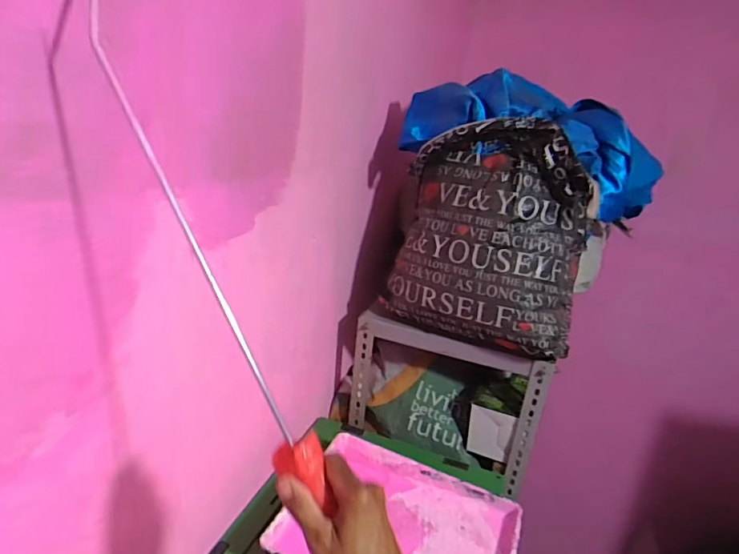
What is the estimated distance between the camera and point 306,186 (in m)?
0.850

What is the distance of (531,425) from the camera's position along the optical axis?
38.87 inches

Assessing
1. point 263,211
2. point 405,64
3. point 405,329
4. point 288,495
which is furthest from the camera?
point 405,64

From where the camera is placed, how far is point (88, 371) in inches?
19.54

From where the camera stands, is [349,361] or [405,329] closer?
[405,329]

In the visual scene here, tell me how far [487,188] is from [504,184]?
30 mm

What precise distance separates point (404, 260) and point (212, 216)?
1.465ft

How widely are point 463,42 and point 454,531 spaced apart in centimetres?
148.5

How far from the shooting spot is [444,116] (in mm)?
1005

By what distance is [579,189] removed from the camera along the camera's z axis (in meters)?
0.836

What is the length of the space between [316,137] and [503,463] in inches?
29.80

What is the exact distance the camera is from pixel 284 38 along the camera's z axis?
68.6cm

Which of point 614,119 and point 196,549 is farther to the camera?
point 614,119

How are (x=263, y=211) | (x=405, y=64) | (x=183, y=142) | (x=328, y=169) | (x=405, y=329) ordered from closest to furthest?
(x=183, y=142), (x=263, y=211), (x=328, y=169), (x=405, y=329), (x=405, y=64)

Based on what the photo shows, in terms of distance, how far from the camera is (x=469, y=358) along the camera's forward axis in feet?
3.263

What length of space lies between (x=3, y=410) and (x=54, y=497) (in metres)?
0.126

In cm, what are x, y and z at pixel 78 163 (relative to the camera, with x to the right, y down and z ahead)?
(-25.8, -10.1, 44.1)

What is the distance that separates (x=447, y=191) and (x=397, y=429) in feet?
1.750

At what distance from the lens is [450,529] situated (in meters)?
0.837

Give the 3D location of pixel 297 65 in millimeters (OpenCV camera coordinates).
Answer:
(-107, -317, 743)

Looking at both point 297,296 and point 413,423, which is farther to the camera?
point 413,423

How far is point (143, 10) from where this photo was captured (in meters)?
0.464

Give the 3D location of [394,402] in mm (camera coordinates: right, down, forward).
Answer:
(56, 280, 1111)
